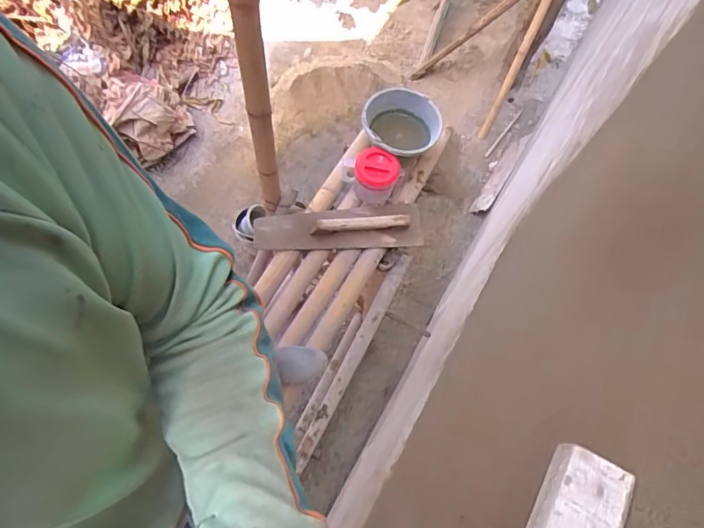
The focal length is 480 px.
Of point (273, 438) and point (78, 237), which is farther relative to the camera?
point (273, 438)

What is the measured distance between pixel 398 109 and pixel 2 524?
151.0 cm

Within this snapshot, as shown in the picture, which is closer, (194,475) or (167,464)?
(194,475)

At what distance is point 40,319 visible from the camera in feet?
0.696

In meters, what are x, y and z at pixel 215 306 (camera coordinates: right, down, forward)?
(-0.099, 0.031, 0.348)

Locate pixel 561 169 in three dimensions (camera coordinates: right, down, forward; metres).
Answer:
(0.641, -0.290, 1.472)

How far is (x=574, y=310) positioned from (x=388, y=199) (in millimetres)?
776

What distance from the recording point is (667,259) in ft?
4.626

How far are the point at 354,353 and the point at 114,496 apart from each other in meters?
1.432

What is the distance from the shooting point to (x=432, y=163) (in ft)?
5.462

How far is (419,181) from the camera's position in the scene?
65.43 inches

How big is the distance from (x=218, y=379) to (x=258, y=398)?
31 mm

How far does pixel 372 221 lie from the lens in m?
1.513

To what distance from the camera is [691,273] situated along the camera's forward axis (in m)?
1.377

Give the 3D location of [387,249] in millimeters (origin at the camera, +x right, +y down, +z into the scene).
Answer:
(117, -48, 1562)

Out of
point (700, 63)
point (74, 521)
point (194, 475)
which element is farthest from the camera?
point (700, 63)

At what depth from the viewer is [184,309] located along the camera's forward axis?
13.10 inches

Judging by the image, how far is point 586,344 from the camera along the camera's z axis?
5.613 feet

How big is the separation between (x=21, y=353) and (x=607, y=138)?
1.463 metres

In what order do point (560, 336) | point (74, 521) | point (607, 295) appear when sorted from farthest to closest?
1. point (560, 336)
2. point (607, 295)
3. point (74, 521)

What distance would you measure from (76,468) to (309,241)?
128.7 cm

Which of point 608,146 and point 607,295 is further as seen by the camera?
point 607,295

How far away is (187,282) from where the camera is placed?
330 mm
